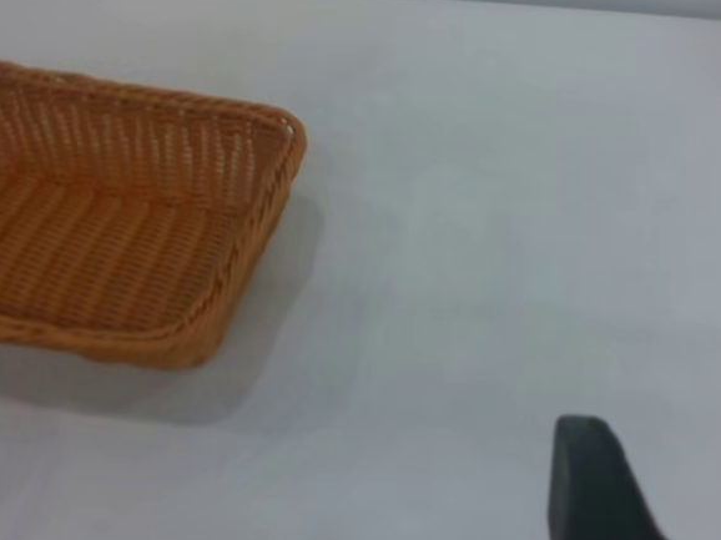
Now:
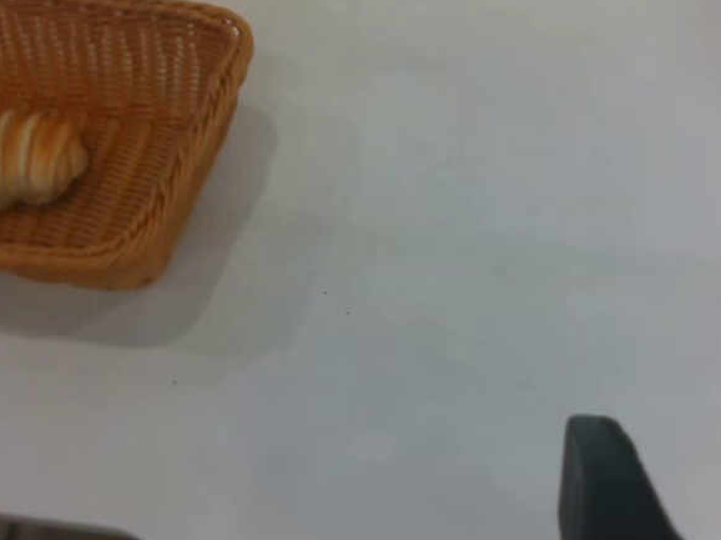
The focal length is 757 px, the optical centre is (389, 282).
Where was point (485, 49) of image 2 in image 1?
[523, 139]
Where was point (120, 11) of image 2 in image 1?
[183, 111]
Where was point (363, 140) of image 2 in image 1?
[406, 226]
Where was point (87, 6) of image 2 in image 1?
[153, 106]
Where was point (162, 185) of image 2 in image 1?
[220, 272]
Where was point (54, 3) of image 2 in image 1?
[122, 102]
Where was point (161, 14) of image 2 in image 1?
[222, 113]
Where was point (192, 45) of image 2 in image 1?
[249, 141]
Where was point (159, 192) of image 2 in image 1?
[217, 279]
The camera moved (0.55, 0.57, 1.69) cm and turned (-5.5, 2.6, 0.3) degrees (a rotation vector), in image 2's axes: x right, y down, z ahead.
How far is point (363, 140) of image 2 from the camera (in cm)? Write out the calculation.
In image 1: (406, 226)
Lens distortion: small
With the camera's turn undone = (406, 226) rotated by (5.5, -2.6, -0.3) degrees = (371, 152)
Disparity in y = 152 - 140 = 12 px
Pixels from centre = 152 - 282 = -130 px
Depth = (focal length * move down - pixels from centre * move ahead) / disparity = (757 * 0.57 - (-130) * 1.69) / 12 = (431.49 - (-219.7)) / 12 = 651.19 / 12 = 54.3 cm
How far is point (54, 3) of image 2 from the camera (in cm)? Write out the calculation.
In image 1: (122, 102)
Lens distortion: small
With the camera's turn undone = (122, 102) rotated by (5.5, -2.6, -0.3) degrees = (73, 21)
Disparity in x = 73 - 54 = 19 px
Pixels from centre = 73 - 389 = -316 px
Depth = (focal length * move right - pixels from centre * move ahead) / disparity = (757 * 0.55 - (-316) * 1.69) / 19 = (416.35 - (-534.04)) / 19 = 950.39 / 19 = 50.0 cm
